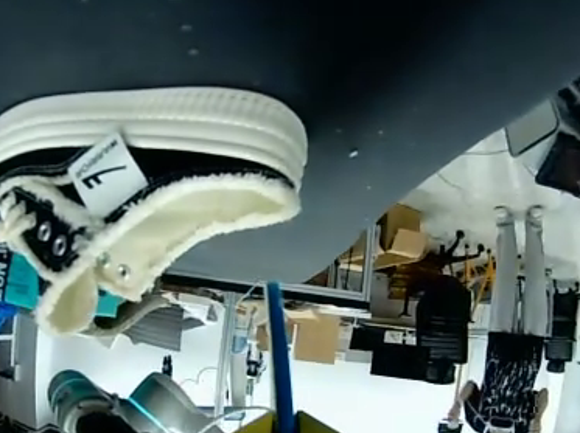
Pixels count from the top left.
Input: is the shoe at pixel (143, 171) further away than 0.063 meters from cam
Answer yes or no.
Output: yes
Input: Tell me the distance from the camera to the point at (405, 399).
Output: Maybe 3.01 meters.
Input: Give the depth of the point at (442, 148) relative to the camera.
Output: 0.17 meters.
